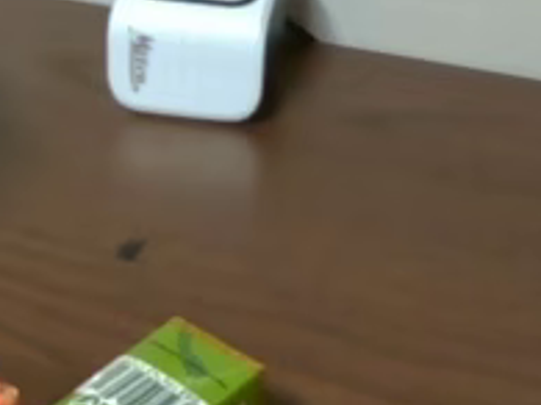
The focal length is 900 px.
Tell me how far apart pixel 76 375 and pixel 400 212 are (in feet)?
0.569

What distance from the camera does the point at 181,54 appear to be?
0.491m

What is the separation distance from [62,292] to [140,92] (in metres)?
0.153

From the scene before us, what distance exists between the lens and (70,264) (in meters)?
0.406

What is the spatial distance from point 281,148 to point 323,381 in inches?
7.04

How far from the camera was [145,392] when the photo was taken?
10.10 inches

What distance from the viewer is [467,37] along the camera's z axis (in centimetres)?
57.3

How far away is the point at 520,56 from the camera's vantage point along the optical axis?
1.856ft

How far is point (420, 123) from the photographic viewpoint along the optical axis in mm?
521

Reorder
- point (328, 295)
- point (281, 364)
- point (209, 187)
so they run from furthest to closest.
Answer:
point (209, 187) > point (328, 295) > point (281, 364)

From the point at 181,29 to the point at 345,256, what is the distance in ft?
0.525

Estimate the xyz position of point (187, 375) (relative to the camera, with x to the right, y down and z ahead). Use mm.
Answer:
(-22, 49, 263)

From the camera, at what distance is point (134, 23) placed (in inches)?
19.29

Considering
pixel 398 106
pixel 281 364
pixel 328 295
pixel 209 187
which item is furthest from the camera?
pixel 398 106

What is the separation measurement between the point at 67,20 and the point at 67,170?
8.00 inches

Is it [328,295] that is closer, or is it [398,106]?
[328,295]

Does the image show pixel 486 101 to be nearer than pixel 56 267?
No

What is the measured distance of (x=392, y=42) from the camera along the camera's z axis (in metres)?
0.594

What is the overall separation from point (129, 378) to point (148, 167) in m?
0.225

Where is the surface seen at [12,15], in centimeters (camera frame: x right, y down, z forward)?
(-17.1, -12.7, 64.1)

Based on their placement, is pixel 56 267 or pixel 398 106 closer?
pixel 56 267

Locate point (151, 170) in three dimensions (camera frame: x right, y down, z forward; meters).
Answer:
(-0.058, -0.016, 0.472)

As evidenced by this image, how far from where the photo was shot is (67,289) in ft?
1.282
